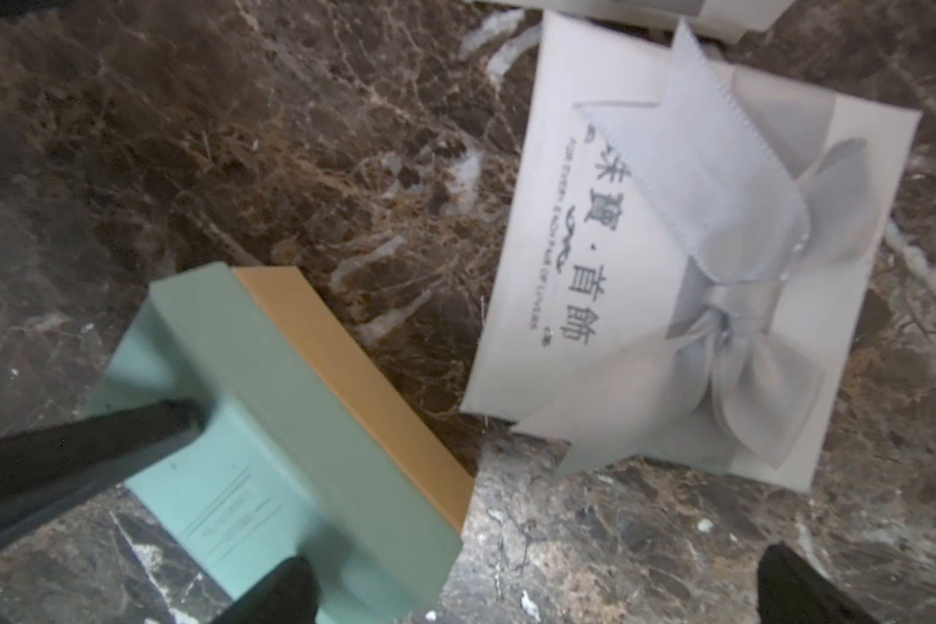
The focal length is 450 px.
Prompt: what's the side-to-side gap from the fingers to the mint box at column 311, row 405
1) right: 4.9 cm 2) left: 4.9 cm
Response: 2

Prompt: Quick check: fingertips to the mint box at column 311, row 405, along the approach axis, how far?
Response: 1.6 cm

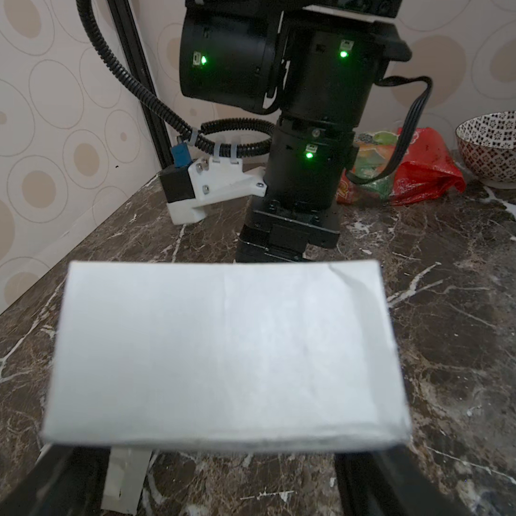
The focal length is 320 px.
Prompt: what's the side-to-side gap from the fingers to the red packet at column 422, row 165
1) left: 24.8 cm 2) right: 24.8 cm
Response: 2

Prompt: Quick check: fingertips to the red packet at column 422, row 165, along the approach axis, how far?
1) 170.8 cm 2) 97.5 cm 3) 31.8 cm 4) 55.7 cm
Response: 3

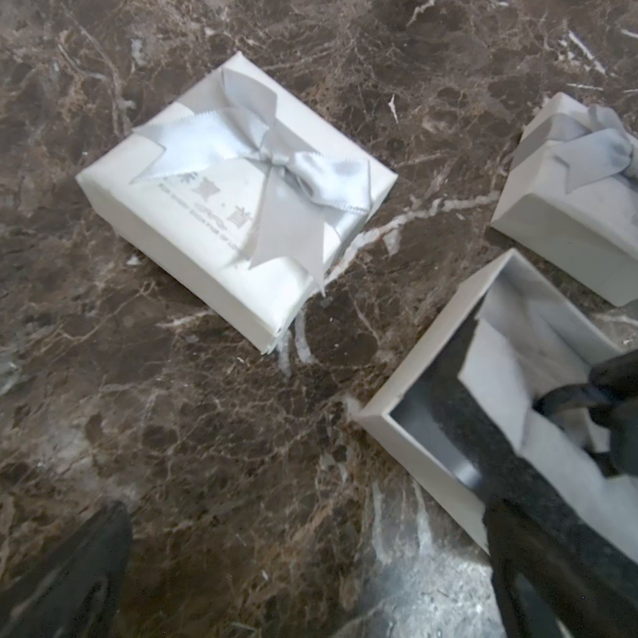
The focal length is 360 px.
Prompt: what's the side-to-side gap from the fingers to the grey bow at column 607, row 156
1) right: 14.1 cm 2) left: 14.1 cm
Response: 1

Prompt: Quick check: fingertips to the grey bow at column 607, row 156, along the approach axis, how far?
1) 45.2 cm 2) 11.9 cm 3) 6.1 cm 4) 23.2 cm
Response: 2

